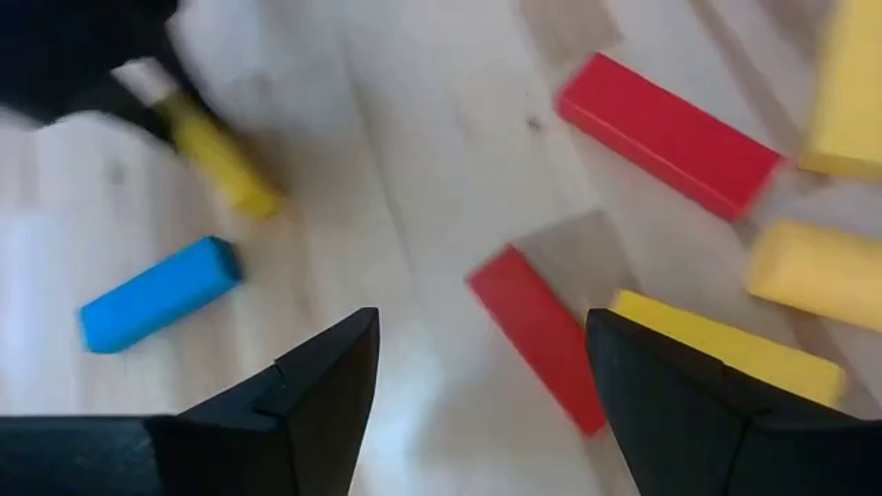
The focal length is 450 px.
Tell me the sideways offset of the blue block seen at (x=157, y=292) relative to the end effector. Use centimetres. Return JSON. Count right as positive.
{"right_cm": -14}

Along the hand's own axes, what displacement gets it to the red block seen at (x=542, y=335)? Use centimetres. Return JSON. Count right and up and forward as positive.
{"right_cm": 3, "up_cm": -3, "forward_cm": 5}

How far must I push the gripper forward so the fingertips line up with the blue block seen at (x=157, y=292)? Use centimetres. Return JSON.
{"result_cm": 9}

